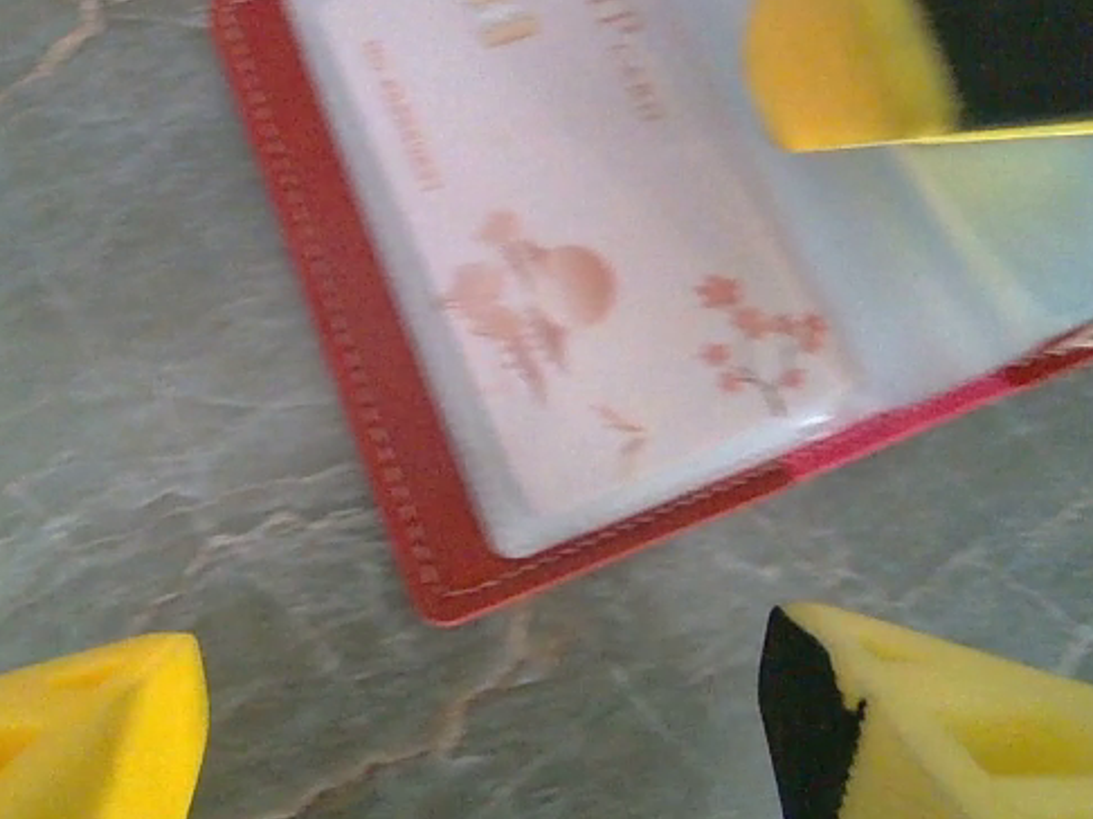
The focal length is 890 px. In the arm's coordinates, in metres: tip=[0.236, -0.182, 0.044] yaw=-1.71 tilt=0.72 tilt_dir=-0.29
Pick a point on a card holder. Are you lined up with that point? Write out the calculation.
Card holder: at (358, 370)
Spot straight below the gripper: (454, 631)
Error right in the image ≈ -0.014 m
Error up in the image ≈ 0.036 m
Image right, in the arm's axes = (cos(yaw), sin(yaw)) = (cos(-1.71), sin(-1.71)) = (-0.139, -0.990)
Image up, in the arm's axes = (-sin(yaw), cos(yaw)) = (0.990, -0.139)
Move = error right × image right + error up × image up = -0.014 × (-0.139, -0.990) + 0.036 × (0.990, -0.139) = (0.038, 0.009) m
New position = tip + move = (0.236, -0.182) + (0.038, 0.009) = (0.274, -0.173) m
Length of the move = √(0.038² + 0.009²) = 0.039 m
Lined up (within 0.02 m)? 0.039 ≥ 0.02, so no
